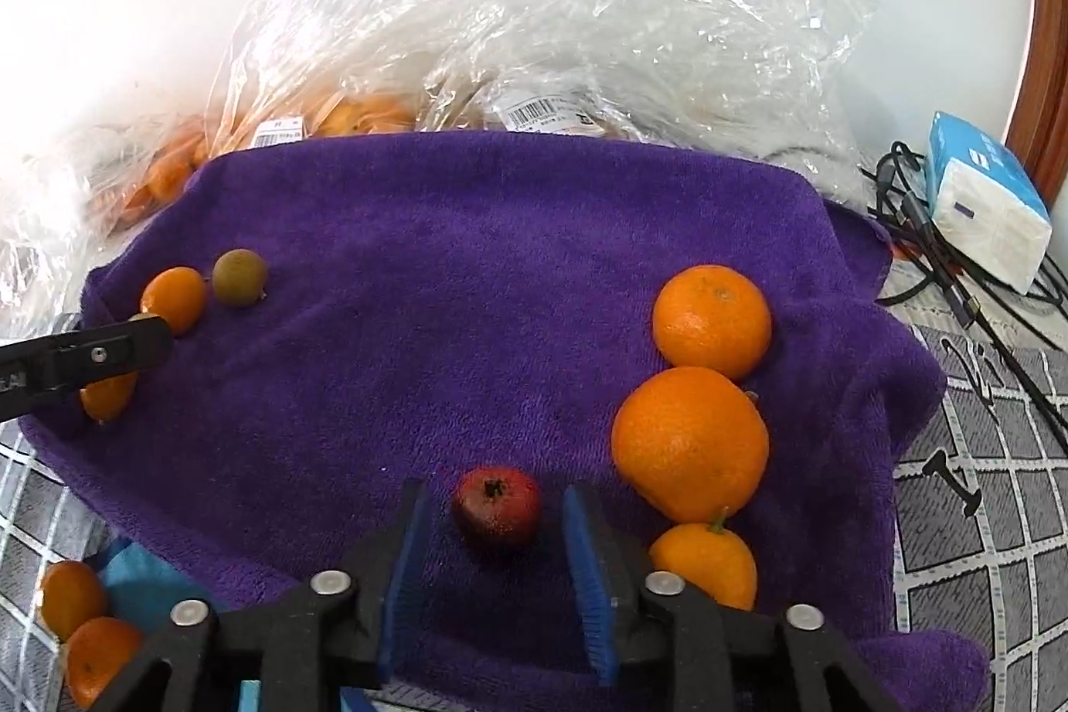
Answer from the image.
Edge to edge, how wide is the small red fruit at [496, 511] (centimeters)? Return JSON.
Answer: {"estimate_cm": 2.3}
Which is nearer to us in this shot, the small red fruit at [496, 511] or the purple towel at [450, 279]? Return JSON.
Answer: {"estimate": "small red fruit"}
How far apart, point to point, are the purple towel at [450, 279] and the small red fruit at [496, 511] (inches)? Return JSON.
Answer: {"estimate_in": 4.2}
